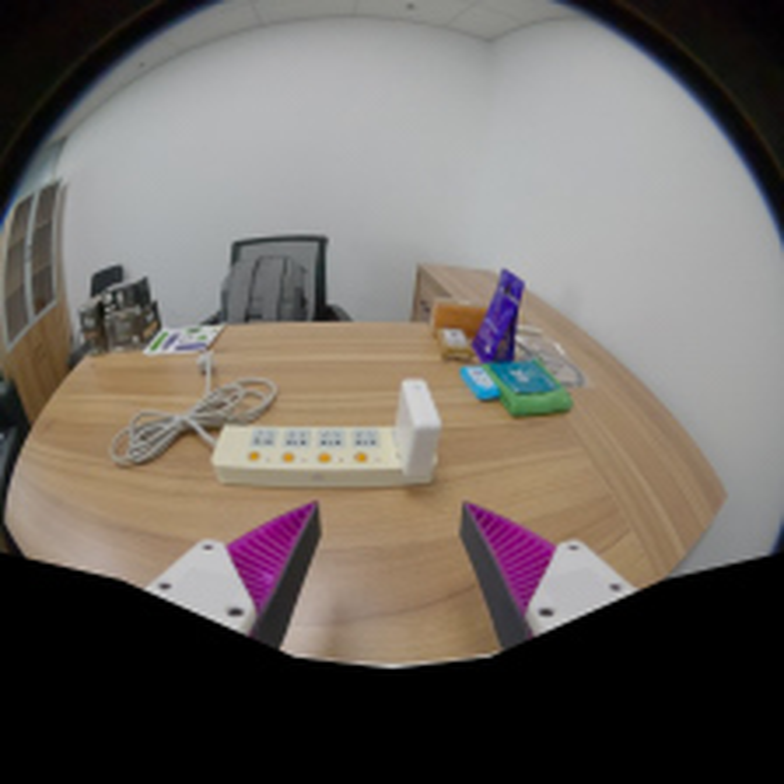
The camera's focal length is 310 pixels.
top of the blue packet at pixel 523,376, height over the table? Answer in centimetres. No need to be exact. Approx. 3 cm.
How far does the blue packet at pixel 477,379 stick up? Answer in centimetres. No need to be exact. Approx. 2 cm.
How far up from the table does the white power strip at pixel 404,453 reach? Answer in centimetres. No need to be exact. Approx. 11 cm.
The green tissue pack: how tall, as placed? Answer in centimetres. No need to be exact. Approx. 3 cm.
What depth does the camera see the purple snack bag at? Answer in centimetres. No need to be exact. Approx. 58 cm.
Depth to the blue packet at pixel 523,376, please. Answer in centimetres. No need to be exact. Approx. 54 cm.
